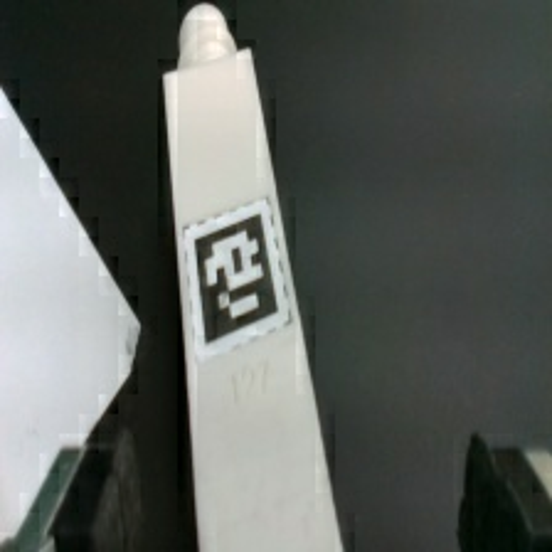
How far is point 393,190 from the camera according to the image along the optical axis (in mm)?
155

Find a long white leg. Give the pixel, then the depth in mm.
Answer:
[240, 272], 108 mm

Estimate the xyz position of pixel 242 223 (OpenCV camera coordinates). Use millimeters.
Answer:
(-11, -8, 113)

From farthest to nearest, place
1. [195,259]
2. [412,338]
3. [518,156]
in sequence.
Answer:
[518,156]
[412,338]
[195,259]

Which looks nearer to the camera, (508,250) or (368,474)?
(368,474)

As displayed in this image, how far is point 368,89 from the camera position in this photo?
0.173 metres

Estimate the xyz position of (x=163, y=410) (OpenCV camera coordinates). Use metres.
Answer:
(-0.038, 0.025, 0.127)

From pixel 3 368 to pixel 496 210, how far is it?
0.594ft

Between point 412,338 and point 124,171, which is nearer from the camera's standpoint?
point 412,338

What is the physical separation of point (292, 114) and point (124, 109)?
7.4 centimetres

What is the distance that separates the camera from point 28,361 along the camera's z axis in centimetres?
13.2

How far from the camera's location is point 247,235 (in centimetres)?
11.2

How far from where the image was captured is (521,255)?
145 mm

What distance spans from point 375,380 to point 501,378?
4.1cm

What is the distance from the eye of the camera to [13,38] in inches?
7.45

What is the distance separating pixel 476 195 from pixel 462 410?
5.4cm

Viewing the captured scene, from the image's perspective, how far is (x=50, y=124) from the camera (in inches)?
6.67

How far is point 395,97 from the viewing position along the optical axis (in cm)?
17.2
